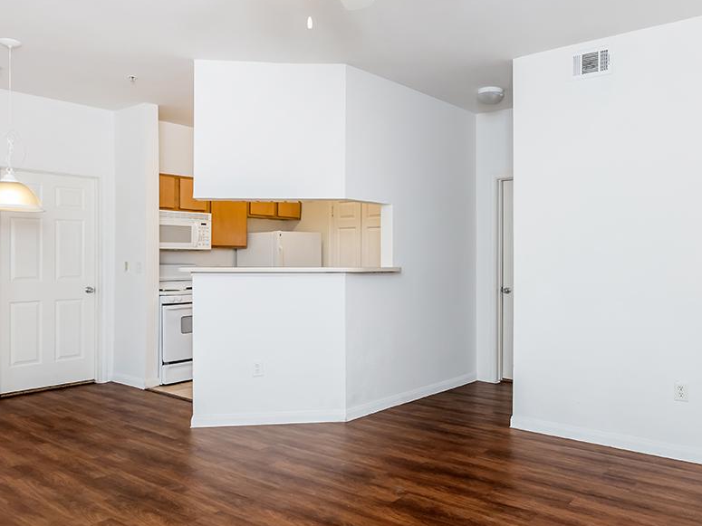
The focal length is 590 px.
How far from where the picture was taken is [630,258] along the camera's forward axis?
149 inches

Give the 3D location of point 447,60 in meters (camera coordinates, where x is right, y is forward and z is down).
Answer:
(0.72, 4.36, -1.49)

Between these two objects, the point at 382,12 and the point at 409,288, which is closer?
the point at 382,12

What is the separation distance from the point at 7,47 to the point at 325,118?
2.25 m

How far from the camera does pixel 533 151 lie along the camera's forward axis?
422cm

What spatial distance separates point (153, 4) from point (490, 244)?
370 cm

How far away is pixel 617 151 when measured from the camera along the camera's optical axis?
3840 mm

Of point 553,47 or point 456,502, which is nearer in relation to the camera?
point 456,502

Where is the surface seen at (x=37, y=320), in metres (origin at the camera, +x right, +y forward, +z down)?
(-2.90, 5.60, 0.53)

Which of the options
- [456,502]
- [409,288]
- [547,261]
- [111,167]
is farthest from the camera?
[111,167]

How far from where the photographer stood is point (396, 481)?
3222 mm

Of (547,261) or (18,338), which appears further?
(18,338)

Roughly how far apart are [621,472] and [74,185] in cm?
528

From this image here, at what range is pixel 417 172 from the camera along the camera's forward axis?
5.19 m

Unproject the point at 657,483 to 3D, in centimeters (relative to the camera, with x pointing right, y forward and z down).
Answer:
(166, 315, 120)

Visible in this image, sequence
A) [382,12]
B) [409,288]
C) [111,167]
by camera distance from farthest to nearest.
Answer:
[111,167], [409,288], [382,12]

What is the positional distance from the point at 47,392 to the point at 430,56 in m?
4.52

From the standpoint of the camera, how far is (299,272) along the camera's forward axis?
444cm

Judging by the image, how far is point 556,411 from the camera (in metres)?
4.10

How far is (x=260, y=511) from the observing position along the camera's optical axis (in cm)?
286

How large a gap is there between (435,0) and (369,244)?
135 inches

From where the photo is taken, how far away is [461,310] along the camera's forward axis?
5.69 m

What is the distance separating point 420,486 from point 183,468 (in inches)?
54.6
